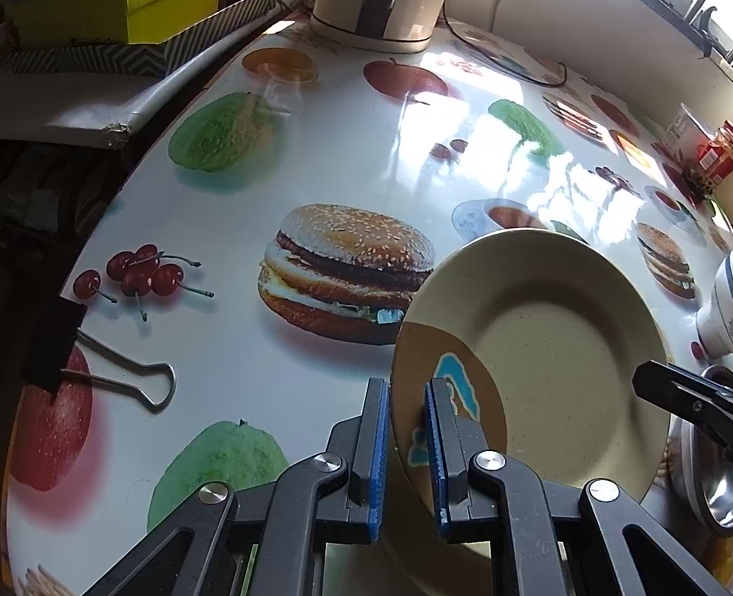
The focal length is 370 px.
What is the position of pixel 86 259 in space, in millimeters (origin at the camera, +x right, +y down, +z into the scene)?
(-162, -21, 166)

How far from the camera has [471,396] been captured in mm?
134

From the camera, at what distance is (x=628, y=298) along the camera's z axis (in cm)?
15.3

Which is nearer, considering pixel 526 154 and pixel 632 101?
pixel 526 154

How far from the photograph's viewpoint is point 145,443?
0.135 meters

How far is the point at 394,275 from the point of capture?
199 millimetres

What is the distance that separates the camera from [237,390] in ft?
0.512

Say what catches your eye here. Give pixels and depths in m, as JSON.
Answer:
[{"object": "beige plate", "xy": [555, 350], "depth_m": 0.148}, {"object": "round table", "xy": [225, 362], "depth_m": 0.161}, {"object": "binder clip", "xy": [87, 356], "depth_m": 0.144}]

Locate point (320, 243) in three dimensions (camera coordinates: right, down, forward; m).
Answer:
(-0.025, -0.030, 0.201)

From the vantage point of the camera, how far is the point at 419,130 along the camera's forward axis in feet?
0.877

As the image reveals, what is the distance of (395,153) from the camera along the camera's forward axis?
0.247 meters

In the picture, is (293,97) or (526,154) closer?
(293,97)

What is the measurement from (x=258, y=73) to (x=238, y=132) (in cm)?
8.8

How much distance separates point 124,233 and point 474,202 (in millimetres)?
226

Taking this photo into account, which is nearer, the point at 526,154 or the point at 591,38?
the point at 526,154

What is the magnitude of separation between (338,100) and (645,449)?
1.030 ft

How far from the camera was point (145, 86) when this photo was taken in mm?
247

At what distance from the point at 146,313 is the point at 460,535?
16.8 centimetres
